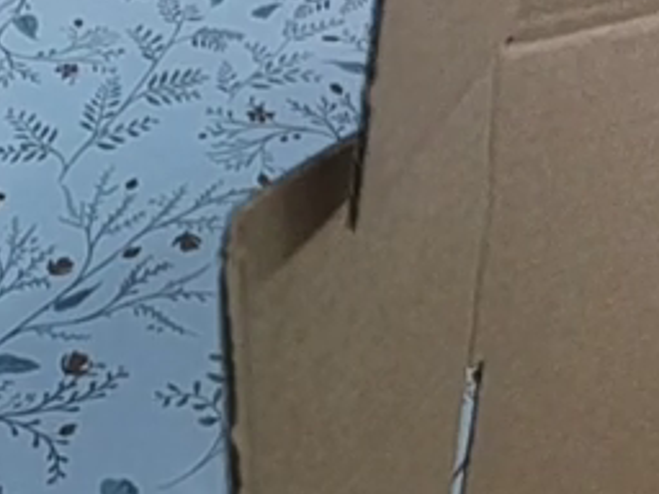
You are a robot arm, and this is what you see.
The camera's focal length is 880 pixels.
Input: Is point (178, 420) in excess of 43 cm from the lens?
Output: no
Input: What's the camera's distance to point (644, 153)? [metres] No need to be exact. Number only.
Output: 0.16
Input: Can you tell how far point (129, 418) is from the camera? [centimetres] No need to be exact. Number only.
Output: 31
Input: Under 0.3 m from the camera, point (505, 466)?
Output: yes
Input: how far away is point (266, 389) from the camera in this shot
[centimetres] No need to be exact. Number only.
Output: 10
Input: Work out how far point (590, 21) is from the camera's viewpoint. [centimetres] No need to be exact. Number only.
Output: 13
